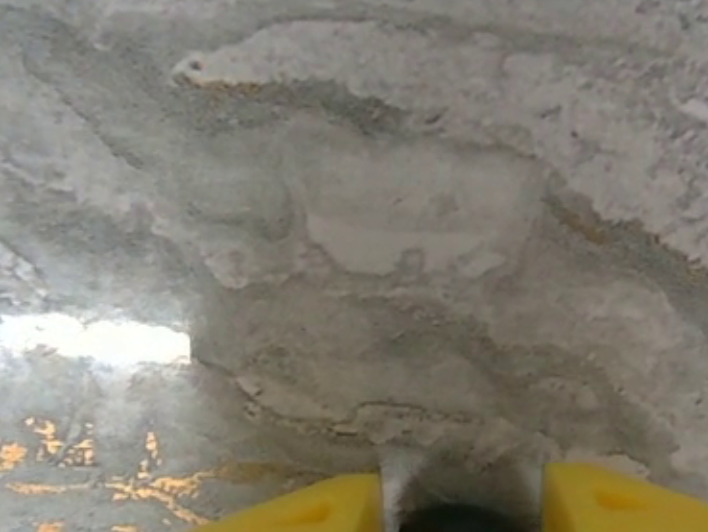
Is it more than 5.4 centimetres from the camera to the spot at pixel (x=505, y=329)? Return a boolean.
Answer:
True
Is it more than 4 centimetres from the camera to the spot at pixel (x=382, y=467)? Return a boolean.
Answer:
True
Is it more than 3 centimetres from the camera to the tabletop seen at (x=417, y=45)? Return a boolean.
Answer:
True
